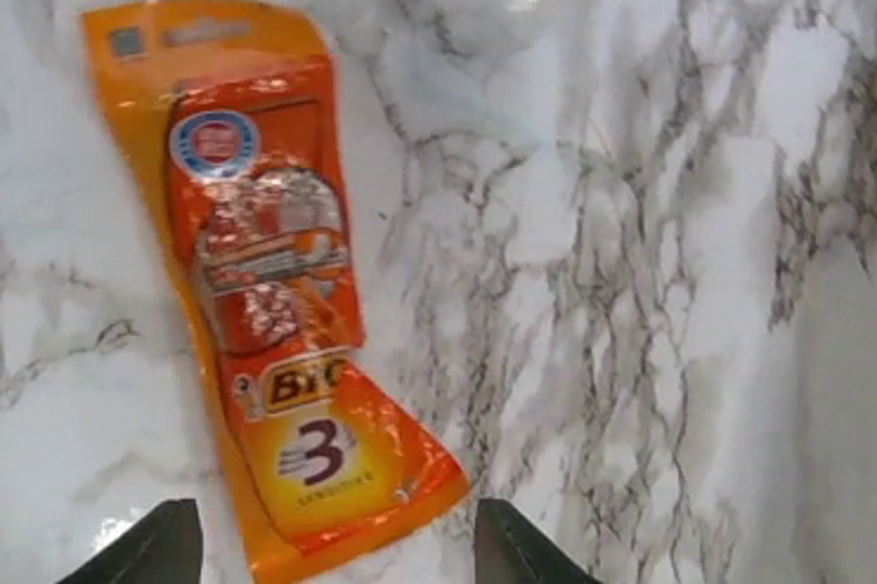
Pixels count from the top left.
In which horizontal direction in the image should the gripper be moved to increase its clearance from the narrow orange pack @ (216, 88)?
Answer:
right
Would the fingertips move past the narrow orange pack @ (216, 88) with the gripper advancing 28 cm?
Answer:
yes
